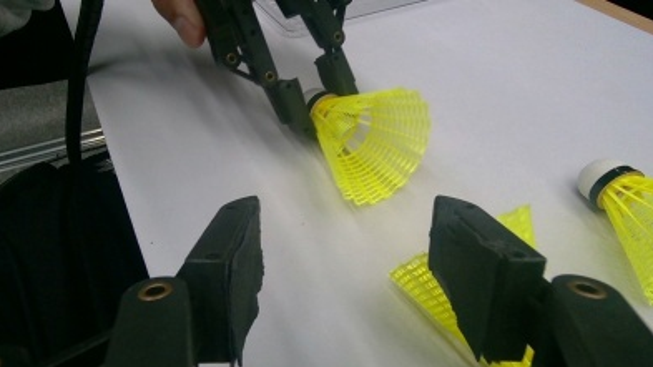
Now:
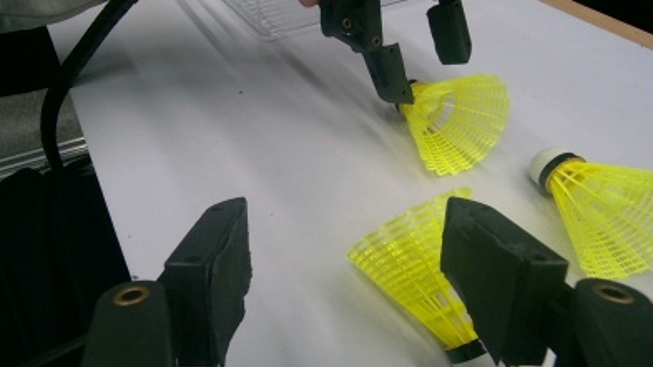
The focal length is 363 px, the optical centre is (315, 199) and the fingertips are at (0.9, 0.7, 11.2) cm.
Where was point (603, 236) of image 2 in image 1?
out of view
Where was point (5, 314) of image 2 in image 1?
[18, 317]
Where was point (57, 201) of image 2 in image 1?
[73, 199]
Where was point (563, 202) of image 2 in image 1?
[621, 220]
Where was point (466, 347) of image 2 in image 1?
out of view
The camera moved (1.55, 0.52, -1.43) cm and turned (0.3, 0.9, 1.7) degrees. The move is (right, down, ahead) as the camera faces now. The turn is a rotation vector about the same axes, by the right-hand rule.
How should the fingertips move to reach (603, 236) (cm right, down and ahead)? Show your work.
In image 1: out of view, so can't triangulate
Estimated depth ~ 19.5 cm
Right of the camera ~ 15.7 cm
Down from the camera ~ 2.0 cm
Offset = (right, down, depth) - fingertips = (15.7, 2.0, 19.5) - (0.9, 0.7, 11.2) = (14.8, 1.3, 8.3) cm
If I closed now, would that point be between the fingertips? no
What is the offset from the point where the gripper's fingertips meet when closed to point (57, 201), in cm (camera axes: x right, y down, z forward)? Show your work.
In image 1: (73, 199)
Lens distortion: small
With the camera's turn undone = (73, 199) rotated by (-0.3, -0.9, -1.7) degrees = (65, 208)
Shift in x = 65 - 57 = 8 px, too small to triangulate
Estimated depth ~ 27.9 cm
Right of the camera ~ -20.1 cm
Down from the camera ~ 0.2 cm
Offset = (right, down, depth) - fingertips = (-20.1, 0.2, 27.9) - (0.9, 0.7, 11.2) = (-21.0, -0.5, 16.7) cm
If I closed now, would that point be between the fingertips? no
